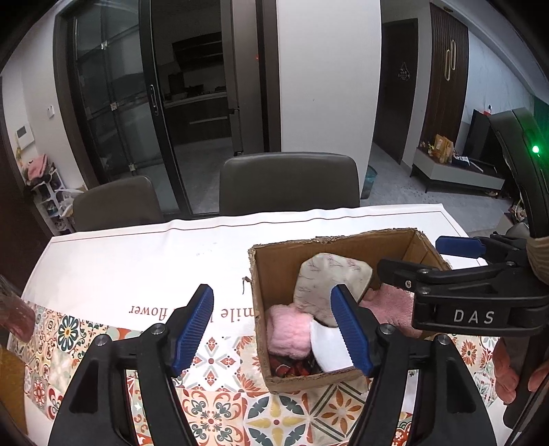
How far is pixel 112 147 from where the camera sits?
3.756 feet

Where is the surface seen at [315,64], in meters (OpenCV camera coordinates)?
(0.227, -0.892, 0.836)

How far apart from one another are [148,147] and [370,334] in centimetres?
159.1

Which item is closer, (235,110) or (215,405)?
(215,405)

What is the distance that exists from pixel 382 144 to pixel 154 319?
11.219 ft

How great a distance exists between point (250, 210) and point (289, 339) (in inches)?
14.91

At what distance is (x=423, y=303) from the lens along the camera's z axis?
7.8 centimetres

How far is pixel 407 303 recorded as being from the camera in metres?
0.218

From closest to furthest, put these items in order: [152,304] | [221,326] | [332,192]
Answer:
[221,326]
[152,304]
[332,192]

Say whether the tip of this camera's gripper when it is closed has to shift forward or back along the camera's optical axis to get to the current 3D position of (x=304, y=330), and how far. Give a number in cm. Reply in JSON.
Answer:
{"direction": "forward", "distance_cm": 9.5}

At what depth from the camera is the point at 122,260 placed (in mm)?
414

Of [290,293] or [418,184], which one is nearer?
[290,293]

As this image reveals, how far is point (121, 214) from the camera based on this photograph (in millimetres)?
505

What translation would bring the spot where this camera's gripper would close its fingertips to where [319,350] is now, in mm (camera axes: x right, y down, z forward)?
(53, 95, 74)

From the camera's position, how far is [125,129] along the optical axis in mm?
1075

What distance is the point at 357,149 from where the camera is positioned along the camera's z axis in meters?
1.198

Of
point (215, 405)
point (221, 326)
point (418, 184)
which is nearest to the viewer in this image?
point (215, 405)

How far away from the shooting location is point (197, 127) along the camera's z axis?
2743 millimetres

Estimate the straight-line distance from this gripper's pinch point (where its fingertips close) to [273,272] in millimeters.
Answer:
132

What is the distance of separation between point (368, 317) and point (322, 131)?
1241 mm

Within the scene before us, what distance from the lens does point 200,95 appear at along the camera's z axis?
7.886ft

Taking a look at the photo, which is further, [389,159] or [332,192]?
[389,159]

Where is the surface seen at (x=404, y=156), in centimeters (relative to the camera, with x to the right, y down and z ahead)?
(172.0, -99.7, 223.4)

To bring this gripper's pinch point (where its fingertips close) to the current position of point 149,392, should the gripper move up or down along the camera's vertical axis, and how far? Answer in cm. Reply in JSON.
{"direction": "down", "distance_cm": 1.6}

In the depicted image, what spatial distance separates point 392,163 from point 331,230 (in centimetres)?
256.0

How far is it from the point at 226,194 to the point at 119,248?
324 mm

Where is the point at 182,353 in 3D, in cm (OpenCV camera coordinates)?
(-3.7, 4.9, 7.0)
